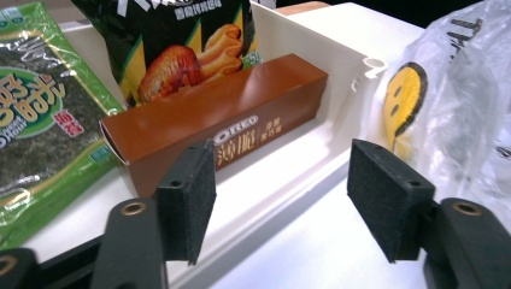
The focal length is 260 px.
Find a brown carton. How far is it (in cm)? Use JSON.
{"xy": [247, 106], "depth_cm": 19.5}
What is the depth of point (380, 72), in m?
0.197
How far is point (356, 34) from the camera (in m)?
0.448
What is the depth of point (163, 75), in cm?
19.3
